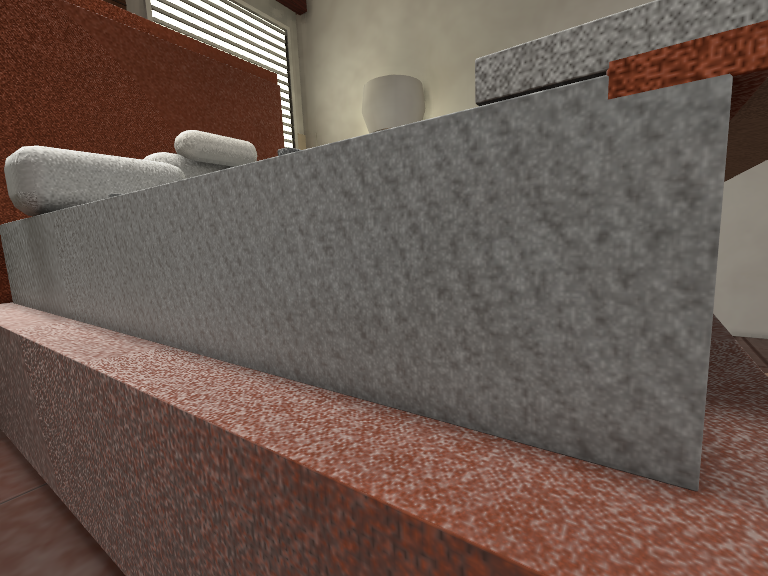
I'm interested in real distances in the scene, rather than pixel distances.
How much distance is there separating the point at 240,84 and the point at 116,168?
1.327 meters

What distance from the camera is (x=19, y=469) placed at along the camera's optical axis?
3.617 feet

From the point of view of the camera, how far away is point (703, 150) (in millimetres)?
243

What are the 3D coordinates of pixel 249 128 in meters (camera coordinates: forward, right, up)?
(2.341, -0.865, 1.025)

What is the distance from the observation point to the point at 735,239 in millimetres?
2033

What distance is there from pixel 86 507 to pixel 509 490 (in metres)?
0.915

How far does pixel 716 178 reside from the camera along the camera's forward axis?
242mm

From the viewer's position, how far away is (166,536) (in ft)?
1.746

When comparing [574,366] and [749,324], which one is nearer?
[574,366]

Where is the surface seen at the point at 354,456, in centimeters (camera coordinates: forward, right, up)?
(33.5, -2.7, -15.5)

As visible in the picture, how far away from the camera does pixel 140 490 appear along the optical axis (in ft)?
1.860

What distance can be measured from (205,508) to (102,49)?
2.154 m

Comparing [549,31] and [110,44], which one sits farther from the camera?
[549,31]

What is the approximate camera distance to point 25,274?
1.286 m

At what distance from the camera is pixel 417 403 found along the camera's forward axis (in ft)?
1.326

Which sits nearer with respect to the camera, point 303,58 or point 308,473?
point 308,473

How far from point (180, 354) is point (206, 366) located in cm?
11.1

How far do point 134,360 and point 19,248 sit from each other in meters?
1.086

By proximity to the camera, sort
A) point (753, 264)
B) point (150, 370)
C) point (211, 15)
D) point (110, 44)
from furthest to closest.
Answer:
point (211, 15), point (753, 264), point (110, 44), point (150, 370)

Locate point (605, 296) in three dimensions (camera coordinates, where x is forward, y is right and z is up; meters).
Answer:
(0.287, 0.175, -0.007)

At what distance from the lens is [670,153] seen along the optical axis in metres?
0.253

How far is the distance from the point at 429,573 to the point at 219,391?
1.164 feet

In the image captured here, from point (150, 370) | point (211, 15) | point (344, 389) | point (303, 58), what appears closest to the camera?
point (344, 389)
